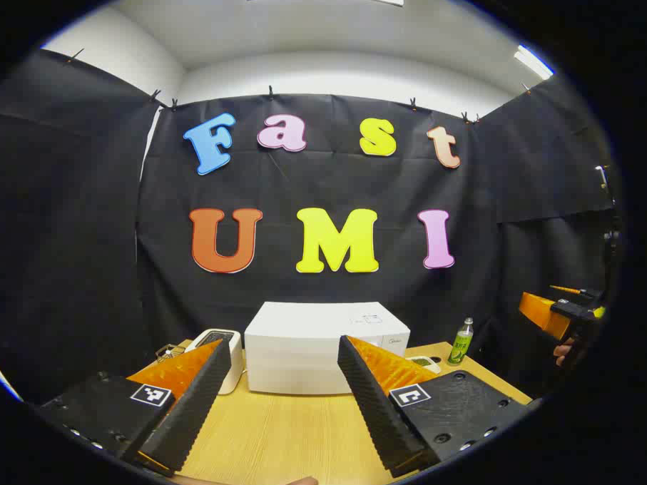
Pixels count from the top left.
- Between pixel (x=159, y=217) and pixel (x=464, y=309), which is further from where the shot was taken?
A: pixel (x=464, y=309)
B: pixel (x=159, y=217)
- A
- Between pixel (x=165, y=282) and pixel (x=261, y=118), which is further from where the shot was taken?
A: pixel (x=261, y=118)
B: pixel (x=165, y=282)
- A
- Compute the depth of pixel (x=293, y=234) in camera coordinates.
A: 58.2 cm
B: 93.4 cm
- B
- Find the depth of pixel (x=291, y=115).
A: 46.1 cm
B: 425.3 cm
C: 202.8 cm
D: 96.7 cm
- D
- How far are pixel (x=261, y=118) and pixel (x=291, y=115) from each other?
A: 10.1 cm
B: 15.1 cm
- B
